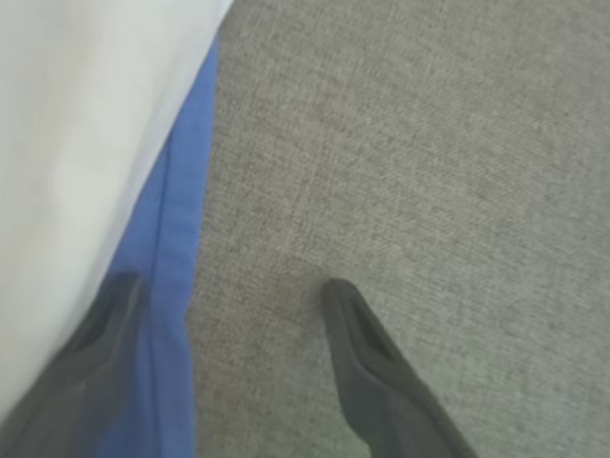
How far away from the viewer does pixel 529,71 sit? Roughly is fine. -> It's 5 in away.
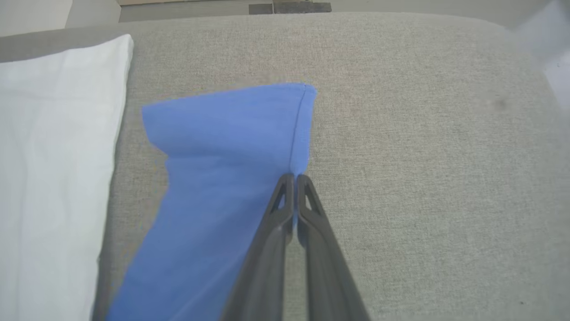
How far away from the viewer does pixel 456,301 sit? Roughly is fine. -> It's 6 in away.
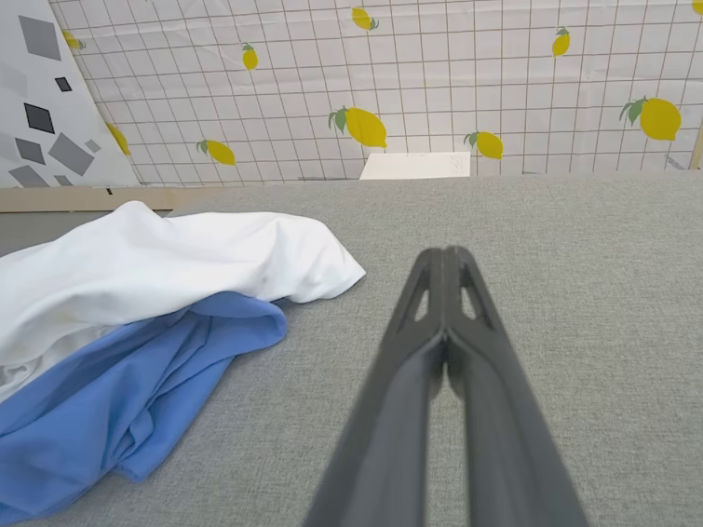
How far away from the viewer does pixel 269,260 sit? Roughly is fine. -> It's 11 in away.
